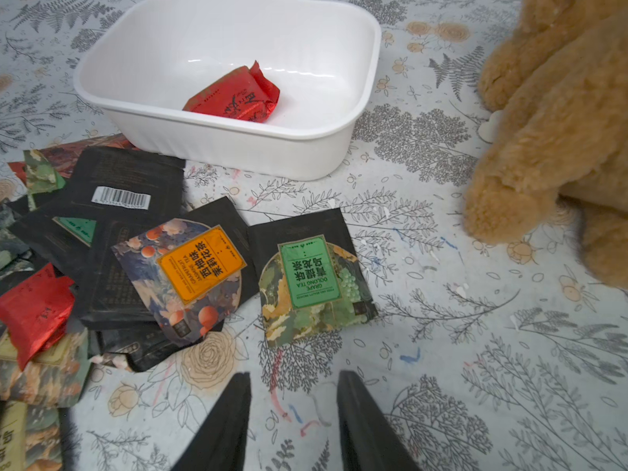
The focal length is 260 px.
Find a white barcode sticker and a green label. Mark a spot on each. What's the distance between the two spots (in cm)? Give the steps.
White barcode sticker: at (107, 195), depth ≈ 20.0 cm
Green label: at (306, 260), depth ≈ 20.1 cm
Offset in the image plane ≈ 15.8 cm
Depth offset = 20.1 - 20.0 = 0.1 cm
Distance = sqrt(offset in the image plane^2 + depth offset^2) = sqrt(15.8^2 + 0.1^2) = 15.8 cm
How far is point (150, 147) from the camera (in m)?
0.248
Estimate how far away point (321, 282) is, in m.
0.192
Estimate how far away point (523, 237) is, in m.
0.205
